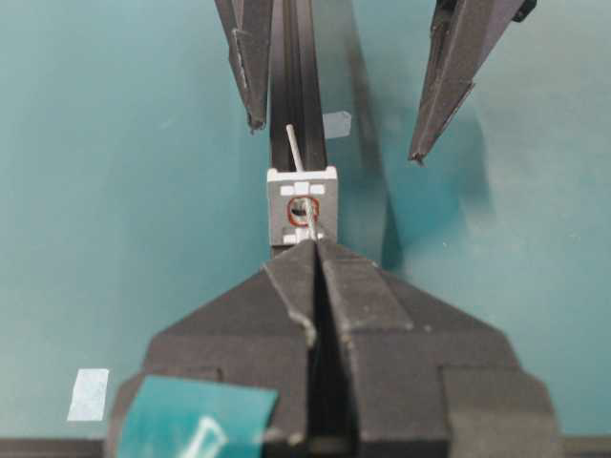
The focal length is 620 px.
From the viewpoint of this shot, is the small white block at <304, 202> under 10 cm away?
no
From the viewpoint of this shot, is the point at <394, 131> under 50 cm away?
yes
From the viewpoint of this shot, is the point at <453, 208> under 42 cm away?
yes
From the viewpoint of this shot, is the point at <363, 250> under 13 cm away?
no
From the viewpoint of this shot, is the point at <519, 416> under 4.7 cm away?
no
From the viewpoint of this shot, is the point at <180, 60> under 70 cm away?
yes
